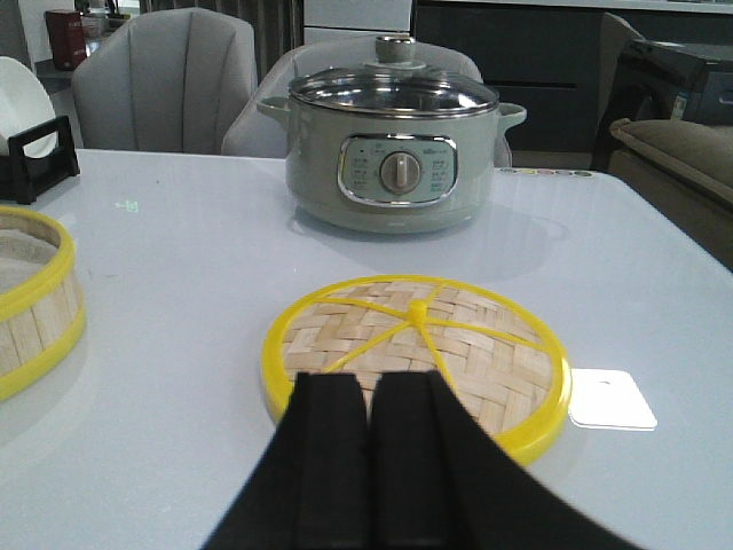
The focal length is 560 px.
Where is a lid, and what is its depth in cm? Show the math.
Location: (368, 327)
Edges: (269, 331), (569, 387)
Span in the image = sqrt((569 - 269)^2 + (387 - 331)^2) = 305 px
True span: about 21.3 cm
Distance from the camera = focal length * true span / span in the image = 560 * 21.3 / 305 = 39.1 cm
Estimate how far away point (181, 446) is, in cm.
34.3
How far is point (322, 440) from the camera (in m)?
0.089
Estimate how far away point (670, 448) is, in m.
0.359
